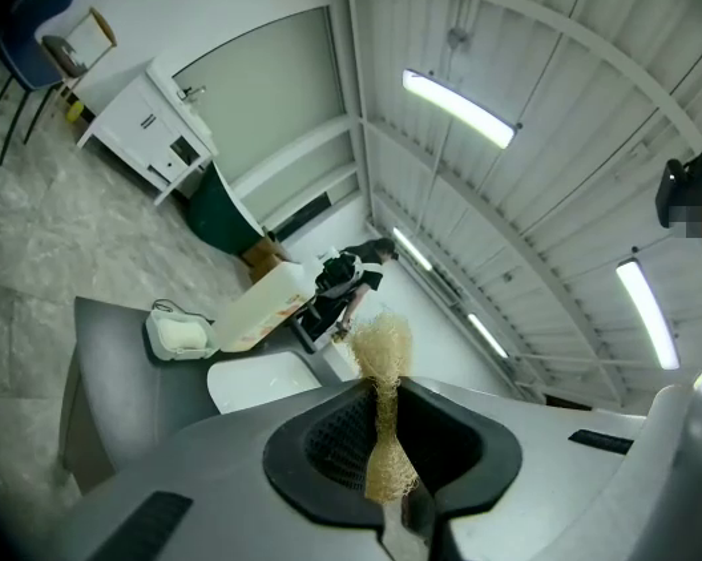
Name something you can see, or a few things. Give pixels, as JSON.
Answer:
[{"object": "sponge", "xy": [383, 355]}]

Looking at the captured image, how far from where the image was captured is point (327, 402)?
0.077 meters

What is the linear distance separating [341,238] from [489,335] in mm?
4306

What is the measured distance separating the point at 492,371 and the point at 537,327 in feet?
7.111

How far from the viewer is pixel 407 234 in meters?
4.308

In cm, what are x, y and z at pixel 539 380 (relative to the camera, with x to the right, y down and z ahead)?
(370.7, 209.6, 274.3)

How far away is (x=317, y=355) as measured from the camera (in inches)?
33.43

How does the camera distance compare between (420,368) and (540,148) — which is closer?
(540,148)

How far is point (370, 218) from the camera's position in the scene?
5158 millimetres

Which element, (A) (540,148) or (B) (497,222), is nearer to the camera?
(A) (540,148)

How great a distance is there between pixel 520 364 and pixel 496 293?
6.460 ft

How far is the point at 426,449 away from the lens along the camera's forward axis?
70 millimetres

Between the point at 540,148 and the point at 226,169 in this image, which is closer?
the point at 540,148

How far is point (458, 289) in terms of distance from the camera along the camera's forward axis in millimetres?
4151

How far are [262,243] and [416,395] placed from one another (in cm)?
322.6

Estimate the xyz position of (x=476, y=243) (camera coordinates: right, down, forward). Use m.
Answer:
(1.928, -0.576, 2.708)

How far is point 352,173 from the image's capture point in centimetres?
394.5

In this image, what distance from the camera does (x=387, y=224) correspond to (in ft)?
15.975
